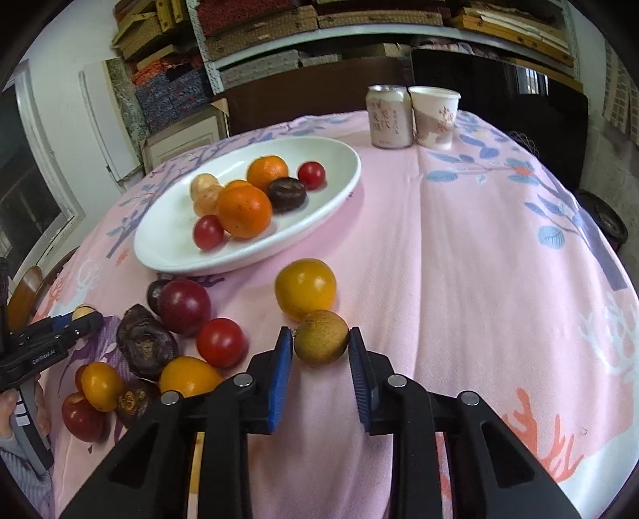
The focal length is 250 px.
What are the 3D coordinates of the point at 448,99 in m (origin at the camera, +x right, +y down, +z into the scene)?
(0.161, -0.219, 0.222)

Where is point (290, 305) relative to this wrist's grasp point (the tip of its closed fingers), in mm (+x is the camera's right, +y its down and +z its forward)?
(-18, -18, 5)

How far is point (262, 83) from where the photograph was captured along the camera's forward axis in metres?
0.855

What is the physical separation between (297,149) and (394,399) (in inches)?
12.40

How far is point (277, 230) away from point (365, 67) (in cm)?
100.4

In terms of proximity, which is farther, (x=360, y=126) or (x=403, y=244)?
(x=360, y=126)

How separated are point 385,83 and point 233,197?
1.007 meters

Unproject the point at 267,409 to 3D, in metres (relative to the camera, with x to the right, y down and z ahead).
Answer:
(-0.016, 0.041, 0.065)

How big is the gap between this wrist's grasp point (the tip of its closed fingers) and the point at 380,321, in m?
0.036

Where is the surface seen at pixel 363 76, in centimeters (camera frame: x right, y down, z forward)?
(17.8, -82.0, 78.0)

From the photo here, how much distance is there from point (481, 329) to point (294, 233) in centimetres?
13.1

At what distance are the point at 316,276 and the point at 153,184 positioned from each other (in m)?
0.534

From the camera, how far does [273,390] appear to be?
0.240ft

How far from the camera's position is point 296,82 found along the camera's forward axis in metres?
0.840

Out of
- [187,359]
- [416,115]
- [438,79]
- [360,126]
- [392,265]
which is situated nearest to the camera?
[187,359]

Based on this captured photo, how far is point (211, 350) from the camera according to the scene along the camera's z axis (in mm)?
125

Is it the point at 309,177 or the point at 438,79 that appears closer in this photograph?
the point at 309,177

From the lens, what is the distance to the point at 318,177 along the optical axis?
0.233 m

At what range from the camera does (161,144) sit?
1.044 m

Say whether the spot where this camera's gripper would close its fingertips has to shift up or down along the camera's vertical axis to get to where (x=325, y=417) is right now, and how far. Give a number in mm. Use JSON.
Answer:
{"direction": "down", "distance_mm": 36}

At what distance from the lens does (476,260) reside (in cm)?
14.7

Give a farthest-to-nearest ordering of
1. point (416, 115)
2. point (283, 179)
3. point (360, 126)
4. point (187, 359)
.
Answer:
point (360, 126) → point (416, 115) → point (283, 179) → point (187, 359)

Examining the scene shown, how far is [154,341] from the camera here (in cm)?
12.9

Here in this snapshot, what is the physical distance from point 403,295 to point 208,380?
0.405 ft

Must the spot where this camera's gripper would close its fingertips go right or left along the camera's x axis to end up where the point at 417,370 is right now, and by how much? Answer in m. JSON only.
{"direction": "right", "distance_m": 0.049}

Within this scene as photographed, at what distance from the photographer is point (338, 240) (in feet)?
0.638
